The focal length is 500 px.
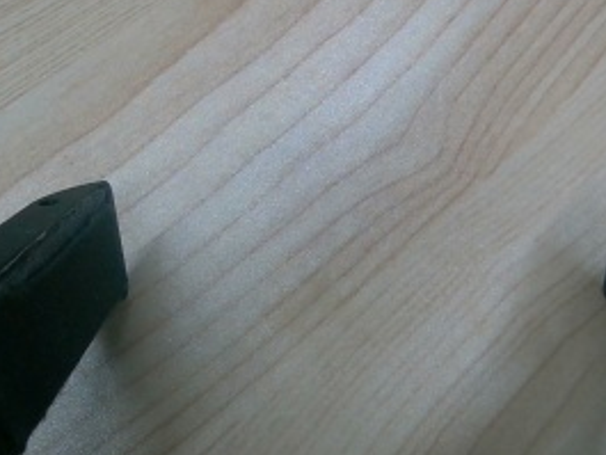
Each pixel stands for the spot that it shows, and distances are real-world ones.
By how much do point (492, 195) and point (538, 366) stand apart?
35 mm

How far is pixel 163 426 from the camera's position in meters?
0.092

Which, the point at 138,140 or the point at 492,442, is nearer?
the point at 492,442

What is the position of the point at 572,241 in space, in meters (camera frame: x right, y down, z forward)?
(0.056, 0.003, 0.099)

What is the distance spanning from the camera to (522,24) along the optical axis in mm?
117

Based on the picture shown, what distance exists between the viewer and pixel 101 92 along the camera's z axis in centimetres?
11.5

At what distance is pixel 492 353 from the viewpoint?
3.67 inches

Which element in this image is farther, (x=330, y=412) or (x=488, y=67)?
(x=488, y=67)

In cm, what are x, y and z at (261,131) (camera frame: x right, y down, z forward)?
(-0.9, -2.1, 11.0)

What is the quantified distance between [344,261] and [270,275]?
0.015 meters

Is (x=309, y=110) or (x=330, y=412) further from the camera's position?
(x=309, y=110)

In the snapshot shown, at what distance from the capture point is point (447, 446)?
8.9 cm

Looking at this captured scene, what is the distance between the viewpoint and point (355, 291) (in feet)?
0.322

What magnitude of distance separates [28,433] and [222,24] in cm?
9.5

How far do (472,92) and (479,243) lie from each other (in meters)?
0.036

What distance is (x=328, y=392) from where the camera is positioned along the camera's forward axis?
9.2cm

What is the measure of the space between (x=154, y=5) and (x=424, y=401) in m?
0.110

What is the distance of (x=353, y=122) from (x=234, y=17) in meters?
0.041

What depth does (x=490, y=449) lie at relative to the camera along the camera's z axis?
8.8 cm

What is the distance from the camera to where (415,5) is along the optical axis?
0.393ft

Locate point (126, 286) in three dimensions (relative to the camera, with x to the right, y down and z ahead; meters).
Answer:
(-0.034, 0.011, 0.099)
